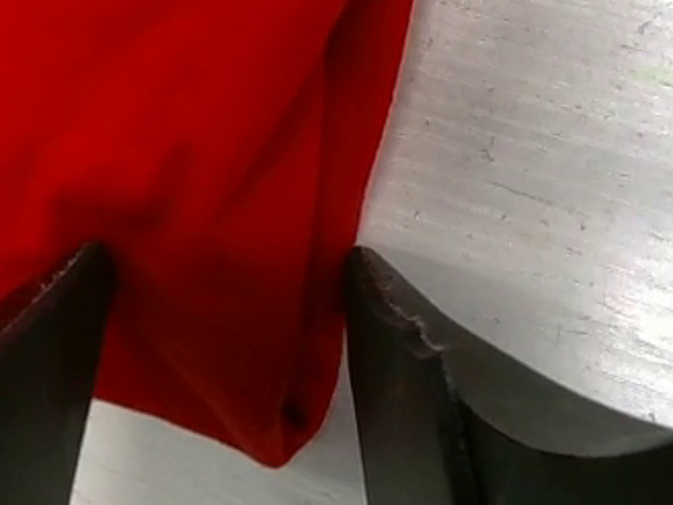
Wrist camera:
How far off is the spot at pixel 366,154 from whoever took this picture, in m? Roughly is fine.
0.14 m.
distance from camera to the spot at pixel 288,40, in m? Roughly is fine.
0.13 m.
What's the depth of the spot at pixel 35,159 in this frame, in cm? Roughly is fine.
15 cm.
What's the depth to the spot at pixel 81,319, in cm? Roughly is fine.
12 cm.
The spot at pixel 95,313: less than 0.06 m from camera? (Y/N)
N.
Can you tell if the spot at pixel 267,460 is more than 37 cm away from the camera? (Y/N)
N.
